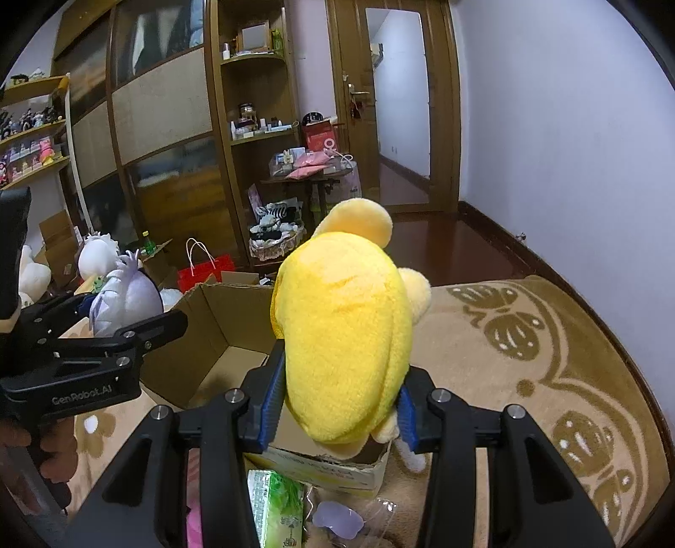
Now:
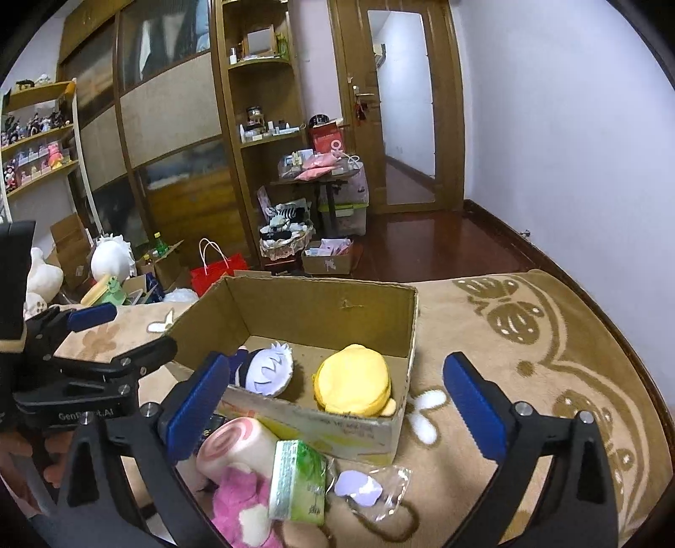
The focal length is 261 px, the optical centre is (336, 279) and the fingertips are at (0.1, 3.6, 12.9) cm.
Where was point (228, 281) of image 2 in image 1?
[203, 288]
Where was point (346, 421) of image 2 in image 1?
[321, 464]
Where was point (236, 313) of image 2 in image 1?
[213, 322]
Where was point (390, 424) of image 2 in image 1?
[372, 471]
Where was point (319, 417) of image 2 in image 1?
[293, 457]
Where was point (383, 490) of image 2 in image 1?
[365, 523]
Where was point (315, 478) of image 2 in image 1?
[290, 510]
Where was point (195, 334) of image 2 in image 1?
[167, 346]
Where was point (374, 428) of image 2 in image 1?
[354, 473]
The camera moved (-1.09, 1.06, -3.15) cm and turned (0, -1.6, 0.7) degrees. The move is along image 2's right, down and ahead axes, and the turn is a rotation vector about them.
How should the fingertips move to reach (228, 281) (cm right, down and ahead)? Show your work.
Match in image 1: (203, 288)
Lens distortion: too large to triangulate
Depth by eye ≈ 32.0 cm
Right of the camera ≈ -14.1 cm
Down from the camera ≈ 0.2 cm
Offset = (right, down, depth) - fingertips = (-14.1, 0.2, 32.0) - (0.1, 3.6, 12.9) = (-14.2, -3.4, 19.1) cm
Would closing now pinch that exact spot? no
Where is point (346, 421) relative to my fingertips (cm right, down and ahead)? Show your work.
Match in image 1: (321, 464)
Lens distortion: too large to triangulate
Depth by eye ≈ 14.7 cm
Right of the camera ≈ 0.6 cm
Down from the camera ≈ 9.0 cm
Offset = (right, down, depth) - fingertips = (0.6, 9.0, 14.7) - (0.1, 3.6, 12.9) = (0.5, 5.4, 1.8) cm
Would closing now pinch that exact spot? no
